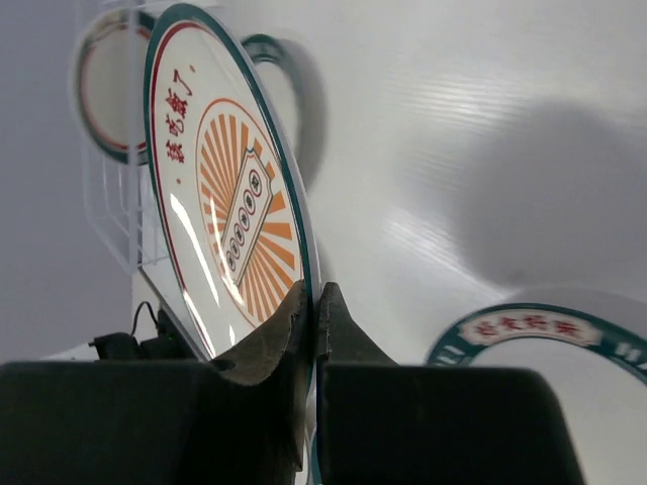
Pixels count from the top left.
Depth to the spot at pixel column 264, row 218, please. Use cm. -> 19 cm
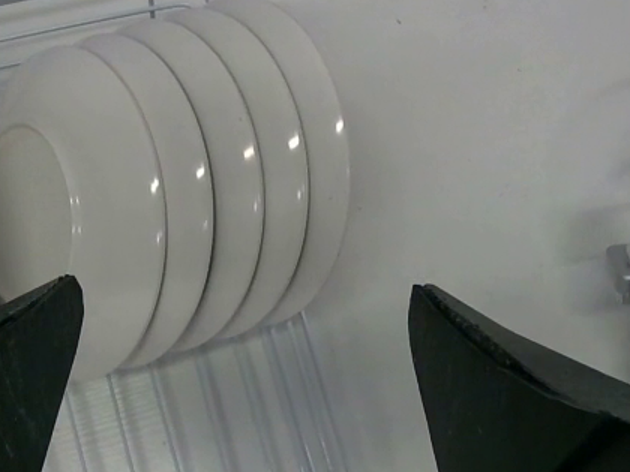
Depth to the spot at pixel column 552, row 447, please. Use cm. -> 8 cm
